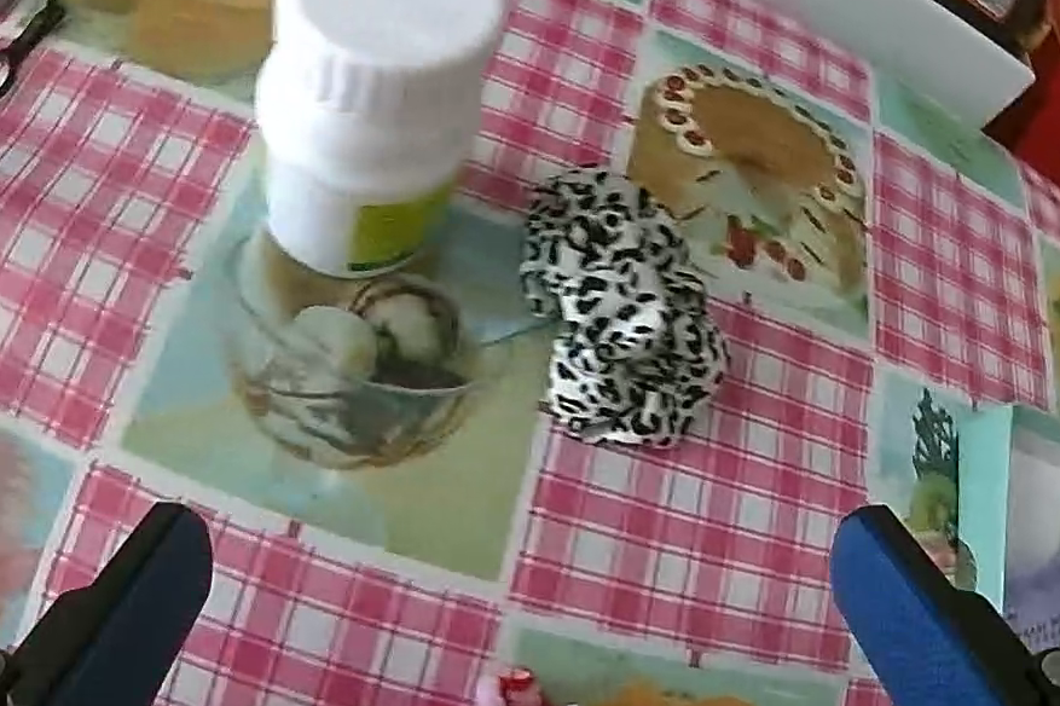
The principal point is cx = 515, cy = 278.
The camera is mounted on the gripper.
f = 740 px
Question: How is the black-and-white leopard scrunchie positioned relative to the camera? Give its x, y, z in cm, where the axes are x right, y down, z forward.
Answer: (3.3, 1.3, 20.3)

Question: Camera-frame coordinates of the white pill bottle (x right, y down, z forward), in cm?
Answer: (-2.6, -5.9, 14.3)

